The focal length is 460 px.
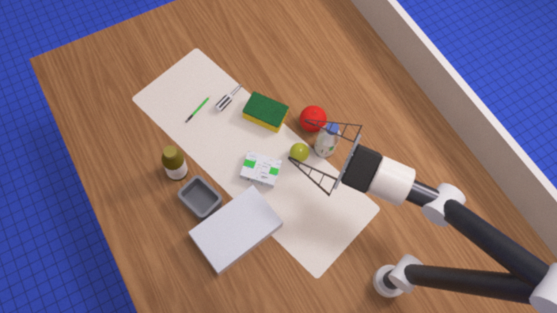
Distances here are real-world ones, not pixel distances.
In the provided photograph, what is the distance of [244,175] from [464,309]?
60.5 centimetres

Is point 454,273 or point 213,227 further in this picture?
point 213,227

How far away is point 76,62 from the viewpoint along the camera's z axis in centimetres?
126.6

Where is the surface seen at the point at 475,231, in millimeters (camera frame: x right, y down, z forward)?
(312, 120, 744)

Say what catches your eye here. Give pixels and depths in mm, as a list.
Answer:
- bottle (174, 164): 1060 mm
- box (236, 229): 1069 mm
- sponge (265, 111): 1202 mm

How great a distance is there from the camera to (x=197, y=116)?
1.228m

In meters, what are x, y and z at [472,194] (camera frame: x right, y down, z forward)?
(0.498, 0.098, 1.200)

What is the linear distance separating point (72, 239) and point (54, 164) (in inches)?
13.36

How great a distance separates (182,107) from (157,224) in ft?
1.077

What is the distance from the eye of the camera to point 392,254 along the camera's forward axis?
44.34 inches

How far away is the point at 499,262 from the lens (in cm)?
69.8

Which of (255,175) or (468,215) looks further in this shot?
(255,175)

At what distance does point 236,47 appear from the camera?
4.336 ft

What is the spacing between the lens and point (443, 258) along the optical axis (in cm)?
113.2

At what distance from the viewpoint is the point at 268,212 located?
3.578 ft

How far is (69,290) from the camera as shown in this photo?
1.699 metres

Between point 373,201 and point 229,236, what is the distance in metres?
0.378
